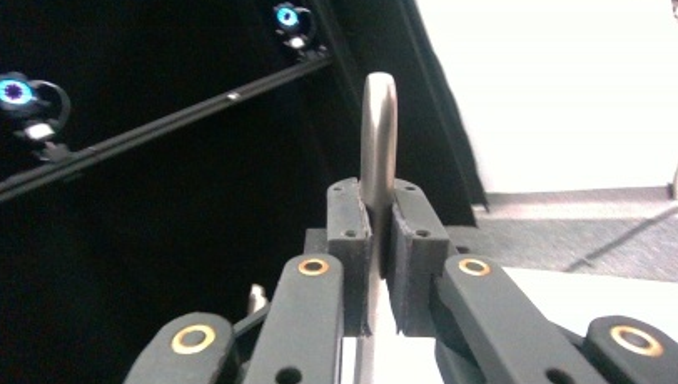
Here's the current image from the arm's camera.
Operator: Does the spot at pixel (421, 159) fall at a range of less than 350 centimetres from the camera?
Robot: yes
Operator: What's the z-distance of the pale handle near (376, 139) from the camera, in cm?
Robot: It's about 9.2 centimetres away.
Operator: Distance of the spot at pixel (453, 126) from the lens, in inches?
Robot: The spot at pixel (453, 126) sits about 73.2 inches away.
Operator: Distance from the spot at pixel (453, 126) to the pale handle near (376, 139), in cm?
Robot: Around 188.9 centimetres.
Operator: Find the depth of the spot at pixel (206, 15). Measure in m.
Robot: It's about 1.267 metres away.
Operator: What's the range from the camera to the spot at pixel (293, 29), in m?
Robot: Roughly 1.414 metres from the viewpoint.
